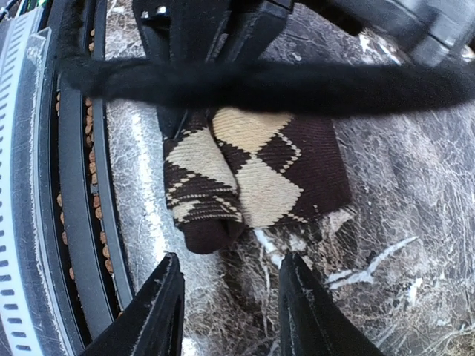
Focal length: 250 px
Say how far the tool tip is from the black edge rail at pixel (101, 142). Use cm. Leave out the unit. 12.1
